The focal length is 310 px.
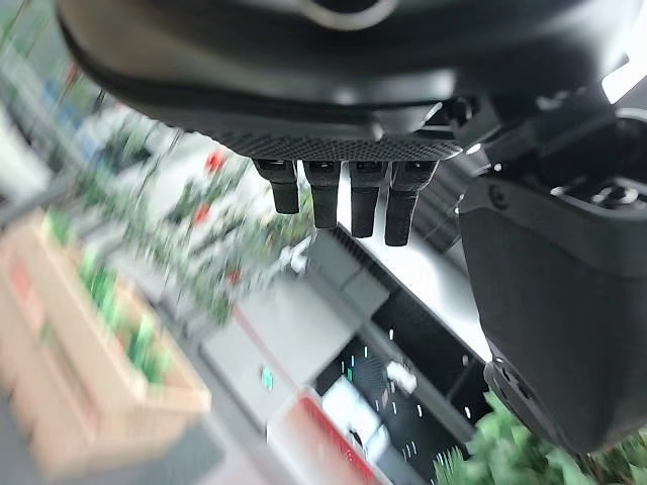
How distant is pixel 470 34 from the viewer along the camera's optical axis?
41 millimetres

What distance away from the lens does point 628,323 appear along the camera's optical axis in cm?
5.1

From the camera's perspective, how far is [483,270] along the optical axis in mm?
72

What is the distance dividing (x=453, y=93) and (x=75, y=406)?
0.584m

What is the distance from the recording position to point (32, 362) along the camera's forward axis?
43.7 centimetres

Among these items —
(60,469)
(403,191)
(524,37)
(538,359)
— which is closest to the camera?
(524,37)

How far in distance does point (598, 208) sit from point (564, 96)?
1.8 centimetres

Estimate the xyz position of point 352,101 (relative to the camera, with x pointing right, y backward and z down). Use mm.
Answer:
(2, -52, -25)

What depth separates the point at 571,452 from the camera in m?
0.073

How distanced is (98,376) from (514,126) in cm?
57.2

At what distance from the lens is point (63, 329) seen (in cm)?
45.9

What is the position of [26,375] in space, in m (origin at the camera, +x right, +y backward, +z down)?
(-0.447, -0.428, 0.178)

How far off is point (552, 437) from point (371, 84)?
9.2cm

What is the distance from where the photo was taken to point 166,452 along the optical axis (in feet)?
2.053

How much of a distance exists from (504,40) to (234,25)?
0.037 m

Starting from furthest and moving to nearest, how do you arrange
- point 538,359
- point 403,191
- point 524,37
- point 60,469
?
point 60,469, point 403,191, point 538,359, point 524,37

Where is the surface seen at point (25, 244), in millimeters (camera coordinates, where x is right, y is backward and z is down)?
(-535, -515, -11)

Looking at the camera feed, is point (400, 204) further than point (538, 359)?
Yes

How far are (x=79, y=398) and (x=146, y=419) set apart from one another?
10.9 cm

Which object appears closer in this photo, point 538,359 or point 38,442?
point 538,359

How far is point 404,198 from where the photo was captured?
157mm

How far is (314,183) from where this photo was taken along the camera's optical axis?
0.144 metres
